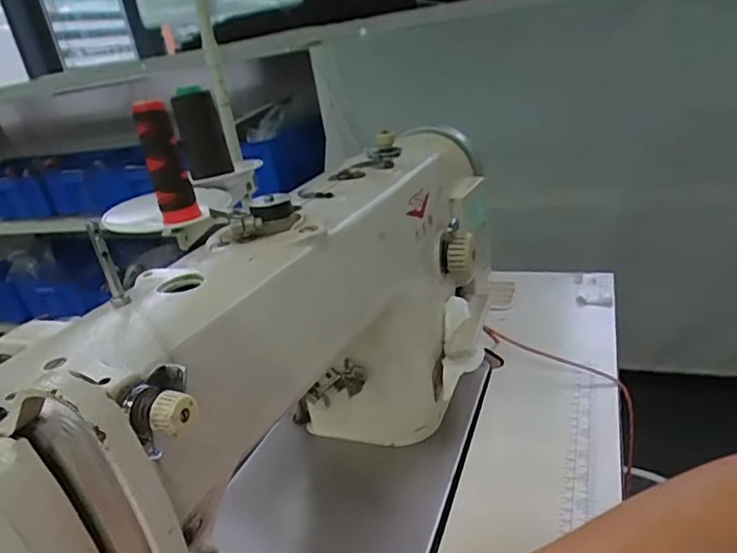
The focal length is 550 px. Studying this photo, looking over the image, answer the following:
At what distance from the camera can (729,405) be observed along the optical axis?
1466mm

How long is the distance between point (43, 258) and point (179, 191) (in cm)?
218.5

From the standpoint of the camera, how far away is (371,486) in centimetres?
53.0

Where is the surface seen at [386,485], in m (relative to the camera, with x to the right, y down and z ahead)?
(0.017, 0.204, 0.532)

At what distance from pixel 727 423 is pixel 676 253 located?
0.539 metres

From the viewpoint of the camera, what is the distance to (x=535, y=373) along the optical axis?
1.748ft

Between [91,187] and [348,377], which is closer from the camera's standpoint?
[348,377]

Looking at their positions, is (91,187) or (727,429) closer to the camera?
(727,429)

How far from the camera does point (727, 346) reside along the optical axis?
142.0 cm

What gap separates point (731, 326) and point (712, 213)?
357 millimetres

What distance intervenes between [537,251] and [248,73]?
1126 millimetres

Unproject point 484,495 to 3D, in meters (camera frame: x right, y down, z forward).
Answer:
(0.084, 0.158, 0.394)

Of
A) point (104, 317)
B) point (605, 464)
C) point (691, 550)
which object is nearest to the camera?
point (104, 317)

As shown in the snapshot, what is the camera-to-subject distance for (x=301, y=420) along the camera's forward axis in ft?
1.660

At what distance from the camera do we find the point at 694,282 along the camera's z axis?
4.409 ft

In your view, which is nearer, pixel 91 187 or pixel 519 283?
pixel 519 283

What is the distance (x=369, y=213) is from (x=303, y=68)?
136.7 cm

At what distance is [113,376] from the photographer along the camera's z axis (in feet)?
0.626

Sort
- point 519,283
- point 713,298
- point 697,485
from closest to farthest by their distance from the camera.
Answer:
point 697,485 < point 519,283 < point 713,298

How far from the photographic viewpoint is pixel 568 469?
410 mm

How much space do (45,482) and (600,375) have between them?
45.8cm

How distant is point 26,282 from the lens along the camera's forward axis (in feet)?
7.312

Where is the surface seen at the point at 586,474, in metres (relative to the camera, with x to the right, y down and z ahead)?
(0.160, 0.145, 0.401)
